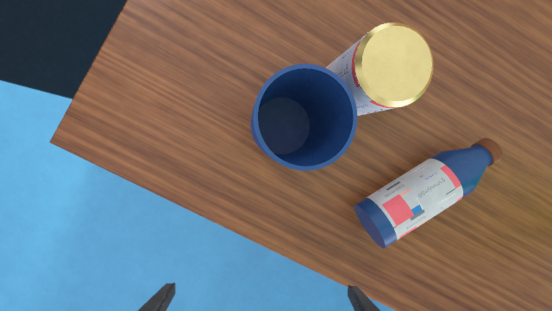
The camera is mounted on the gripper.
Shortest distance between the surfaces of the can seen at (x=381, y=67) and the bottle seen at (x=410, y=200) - 8 centimeters
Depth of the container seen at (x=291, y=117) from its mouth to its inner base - 12 centimeters
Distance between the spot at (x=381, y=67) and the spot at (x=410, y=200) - 15 centimeters
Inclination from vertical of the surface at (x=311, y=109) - 2°
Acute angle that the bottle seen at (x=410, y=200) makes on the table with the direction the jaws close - 32°
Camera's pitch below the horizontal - 82°
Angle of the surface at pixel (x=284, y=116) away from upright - 90°
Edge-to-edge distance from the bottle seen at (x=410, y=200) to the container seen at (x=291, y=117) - 8 centimeters
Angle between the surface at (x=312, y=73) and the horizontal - 89°
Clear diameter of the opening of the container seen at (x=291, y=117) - 7 centimeters
